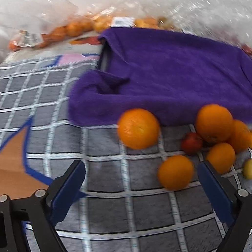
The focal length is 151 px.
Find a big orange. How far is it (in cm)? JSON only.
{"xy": [138, 128], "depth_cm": 13.7}
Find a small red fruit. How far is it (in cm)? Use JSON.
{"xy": [191, 143], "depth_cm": 14.9}
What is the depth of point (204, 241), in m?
0.097
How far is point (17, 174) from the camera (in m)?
0.113
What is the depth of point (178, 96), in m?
0.201
